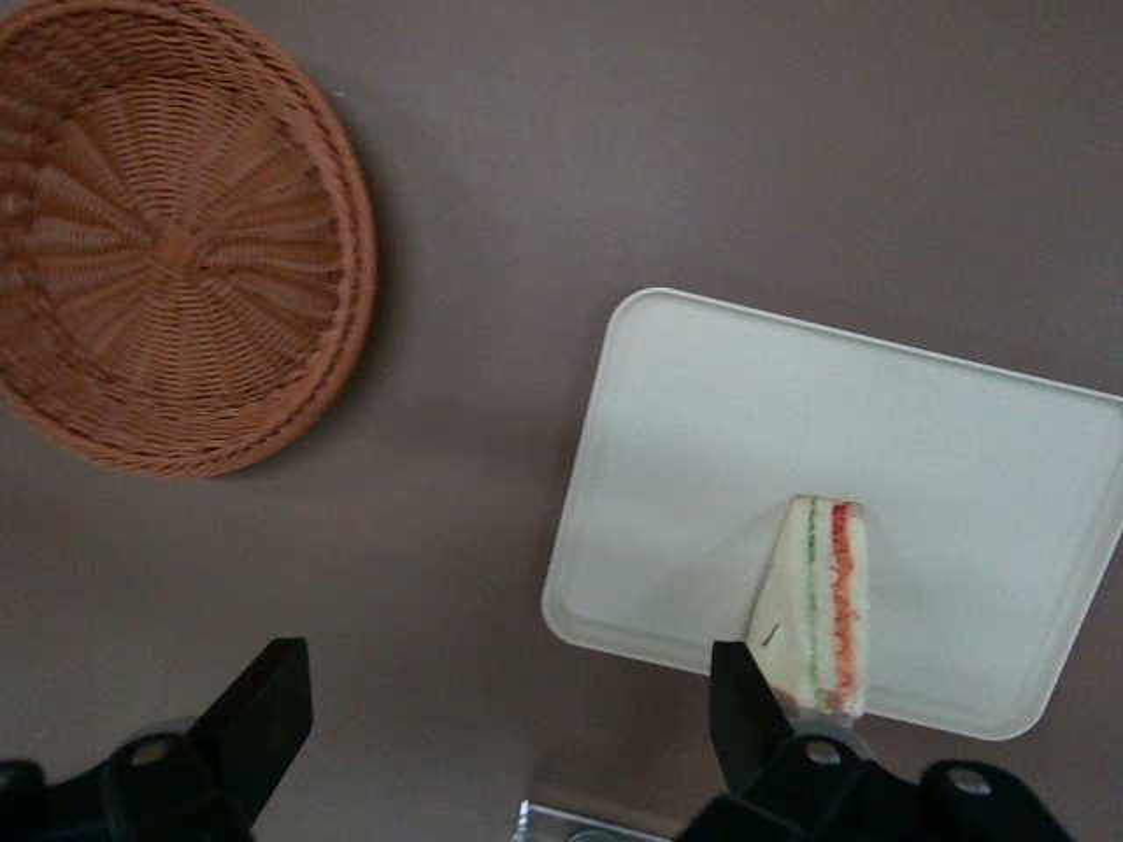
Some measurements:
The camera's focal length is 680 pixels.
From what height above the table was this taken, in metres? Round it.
about 0.47 m

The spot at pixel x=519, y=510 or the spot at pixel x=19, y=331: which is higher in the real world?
the spot at pixel x=19, y=331

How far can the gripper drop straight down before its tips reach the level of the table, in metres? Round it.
about 0.32 m

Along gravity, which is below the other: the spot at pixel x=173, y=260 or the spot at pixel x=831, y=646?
the spot at pixel x=173, y=260

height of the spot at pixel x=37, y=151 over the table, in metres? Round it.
about 0.02 m

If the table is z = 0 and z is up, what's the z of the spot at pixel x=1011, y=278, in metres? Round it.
about 0.00 m

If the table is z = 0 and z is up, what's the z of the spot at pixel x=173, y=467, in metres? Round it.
about 0.06 m

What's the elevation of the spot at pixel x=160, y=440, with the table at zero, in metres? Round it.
about 0.04 m

